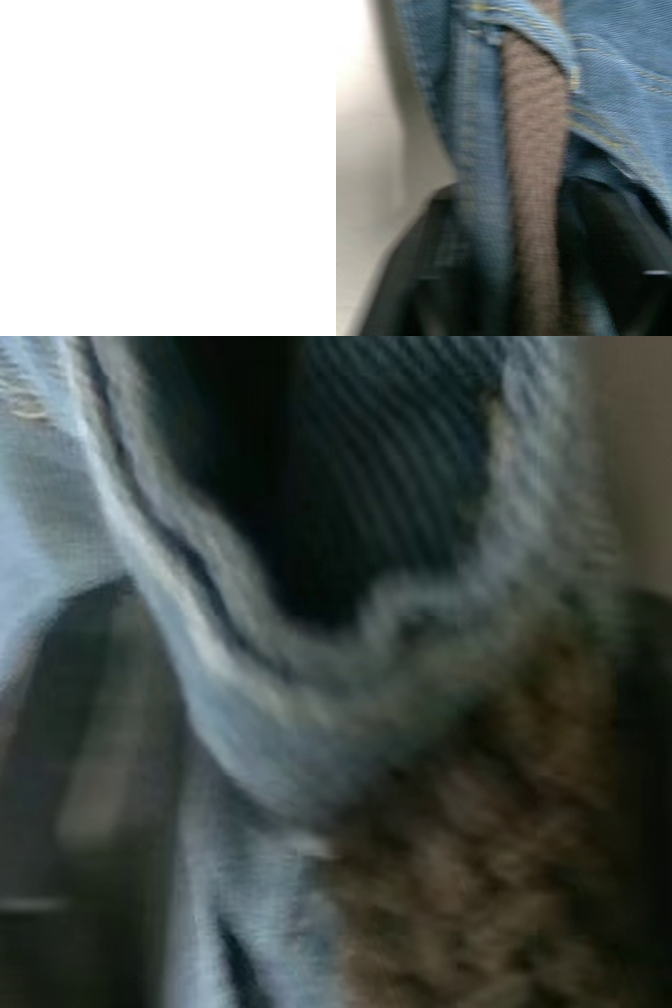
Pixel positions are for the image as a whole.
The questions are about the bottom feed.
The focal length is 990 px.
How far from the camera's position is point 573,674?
6.5cm

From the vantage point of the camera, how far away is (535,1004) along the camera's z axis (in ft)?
0.22

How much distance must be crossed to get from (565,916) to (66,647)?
3.8cm

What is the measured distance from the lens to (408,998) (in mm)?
68

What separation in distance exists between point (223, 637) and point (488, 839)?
0.02 meters

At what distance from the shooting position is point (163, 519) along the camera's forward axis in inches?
2.52

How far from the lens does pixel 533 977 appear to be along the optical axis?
0.215 ft

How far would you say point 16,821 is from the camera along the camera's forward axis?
2.43 inches

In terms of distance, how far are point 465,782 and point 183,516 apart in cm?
2.5

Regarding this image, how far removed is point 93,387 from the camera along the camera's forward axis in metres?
0.07

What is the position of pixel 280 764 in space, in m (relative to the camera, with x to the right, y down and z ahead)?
(-0.004, 0.006, 0.064)

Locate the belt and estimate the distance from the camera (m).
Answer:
[498, 977], 0.065 m

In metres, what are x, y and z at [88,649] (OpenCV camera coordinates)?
(-0.017, -0.002, 0.067)

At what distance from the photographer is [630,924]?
67 mm

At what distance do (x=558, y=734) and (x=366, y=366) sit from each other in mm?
29
